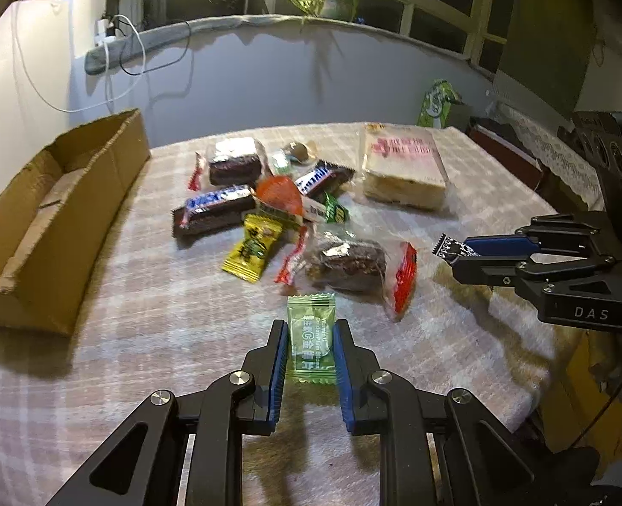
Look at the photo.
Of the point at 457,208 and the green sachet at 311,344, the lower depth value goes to the green sachet at 311,344.
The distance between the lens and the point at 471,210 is 25 cm.
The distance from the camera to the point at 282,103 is 69 cm.
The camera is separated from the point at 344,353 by 9 cm.
